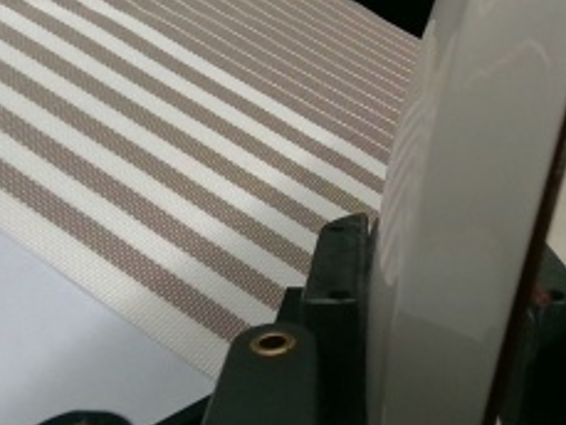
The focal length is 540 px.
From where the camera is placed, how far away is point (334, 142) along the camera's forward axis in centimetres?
29.6

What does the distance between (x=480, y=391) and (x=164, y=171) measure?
221 millimetres

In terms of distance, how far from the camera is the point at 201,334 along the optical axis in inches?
8.24

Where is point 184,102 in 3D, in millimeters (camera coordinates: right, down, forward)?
(-50, -58, 298)

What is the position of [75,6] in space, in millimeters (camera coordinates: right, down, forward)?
(-119, -120, 341)

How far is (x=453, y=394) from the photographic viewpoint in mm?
62

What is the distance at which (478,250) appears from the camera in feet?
0.191

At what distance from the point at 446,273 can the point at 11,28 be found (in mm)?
320

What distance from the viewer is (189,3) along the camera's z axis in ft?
1.196

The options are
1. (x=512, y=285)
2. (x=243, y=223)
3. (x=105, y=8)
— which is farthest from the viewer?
(x=105, y=8)

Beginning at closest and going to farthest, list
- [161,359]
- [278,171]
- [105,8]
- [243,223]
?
[161,359], [243,223], [278,171], [105,8]

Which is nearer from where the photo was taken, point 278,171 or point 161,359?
point 161,359

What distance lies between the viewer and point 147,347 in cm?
20.4

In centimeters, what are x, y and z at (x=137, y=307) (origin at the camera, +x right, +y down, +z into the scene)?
(-5.4, 3.6, 21.4)

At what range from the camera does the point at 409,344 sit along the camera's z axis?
6.5 cm

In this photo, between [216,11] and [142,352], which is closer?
[142,352]

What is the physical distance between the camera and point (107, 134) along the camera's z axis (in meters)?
0.273

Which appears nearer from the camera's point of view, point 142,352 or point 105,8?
point 142,352

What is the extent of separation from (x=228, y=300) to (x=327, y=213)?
0.068 metres

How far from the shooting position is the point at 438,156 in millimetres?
61

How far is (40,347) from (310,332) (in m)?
0.153

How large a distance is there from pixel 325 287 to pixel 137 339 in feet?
0.451
